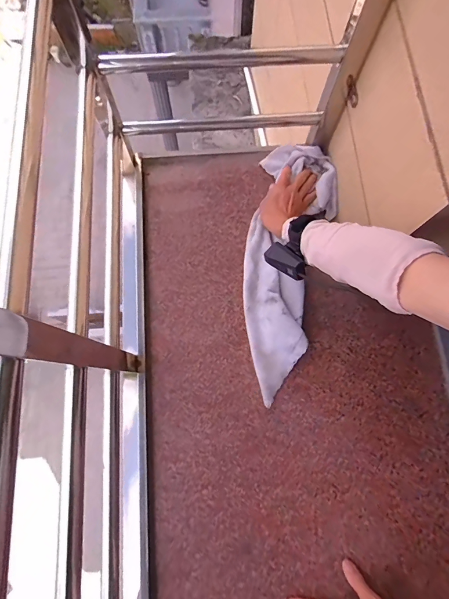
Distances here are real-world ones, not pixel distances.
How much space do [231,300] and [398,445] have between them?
0.340m

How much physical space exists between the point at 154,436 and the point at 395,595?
1.322 ft

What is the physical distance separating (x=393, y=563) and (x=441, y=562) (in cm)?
6.6

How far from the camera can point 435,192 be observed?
1.079 ft

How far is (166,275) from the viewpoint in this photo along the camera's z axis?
1.851ft

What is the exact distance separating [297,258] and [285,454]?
0.293 m

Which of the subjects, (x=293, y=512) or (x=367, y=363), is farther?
(x=367, y=363)

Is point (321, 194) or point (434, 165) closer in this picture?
point (434, 165)

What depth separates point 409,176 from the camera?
370 millimetres

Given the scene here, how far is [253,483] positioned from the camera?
1.587 feet

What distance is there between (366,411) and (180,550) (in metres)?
0.340

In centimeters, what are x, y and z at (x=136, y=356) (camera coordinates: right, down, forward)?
(-14.3, 9.2, 52.5)

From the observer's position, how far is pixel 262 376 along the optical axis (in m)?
0.513

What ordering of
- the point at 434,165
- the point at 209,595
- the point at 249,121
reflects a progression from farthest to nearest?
the point at 249,121, the point at 209,595, the point at 434,165

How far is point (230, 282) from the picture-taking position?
1.836 feet

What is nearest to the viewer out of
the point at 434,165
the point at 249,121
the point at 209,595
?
the point at 434,165

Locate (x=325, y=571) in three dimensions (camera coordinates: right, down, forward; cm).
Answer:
(14.2, 38.3, 45.9)

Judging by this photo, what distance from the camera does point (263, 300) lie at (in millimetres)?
529

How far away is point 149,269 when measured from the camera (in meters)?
0.567

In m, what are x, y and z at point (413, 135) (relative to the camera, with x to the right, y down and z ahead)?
(0.208, -0.180, 0.359)

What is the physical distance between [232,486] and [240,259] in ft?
1.179

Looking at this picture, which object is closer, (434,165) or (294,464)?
(434,165)

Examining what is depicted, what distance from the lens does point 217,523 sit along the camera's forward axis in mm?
471
